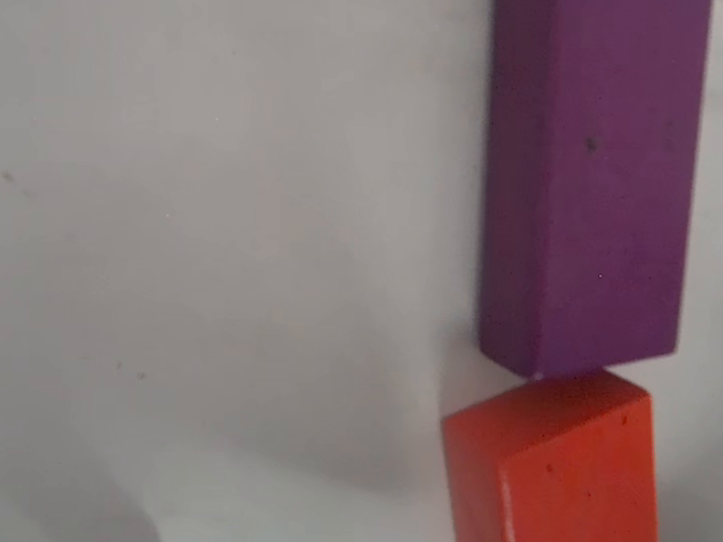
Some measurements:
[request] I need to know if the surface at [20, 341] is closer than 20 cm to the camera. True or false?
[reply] True
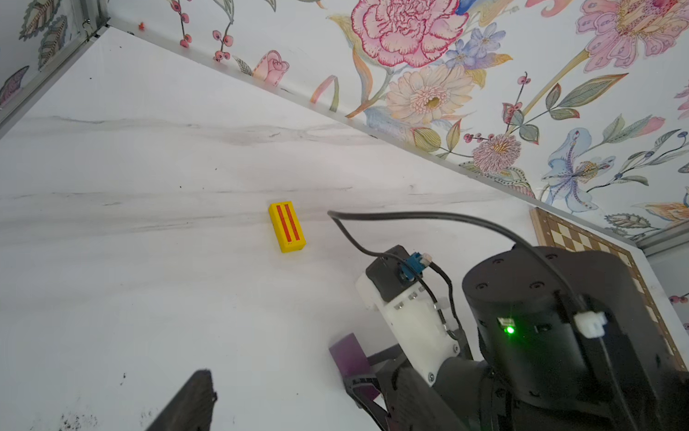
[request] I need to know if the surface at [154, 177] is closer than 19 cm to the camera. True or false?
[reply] False
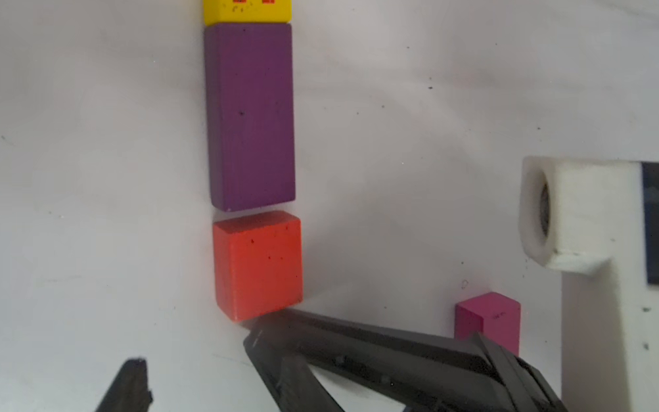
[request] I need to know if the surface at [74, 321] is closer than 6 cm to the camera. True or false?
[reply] False
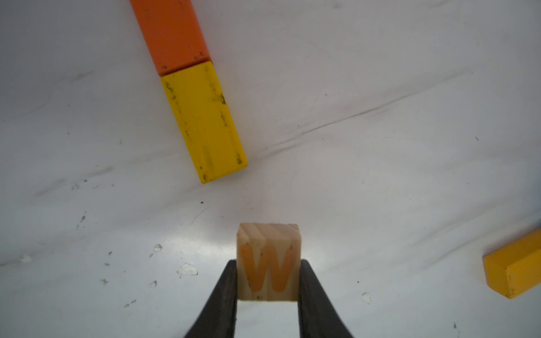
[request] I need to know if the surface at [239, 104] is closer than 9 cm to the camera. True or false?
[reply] False
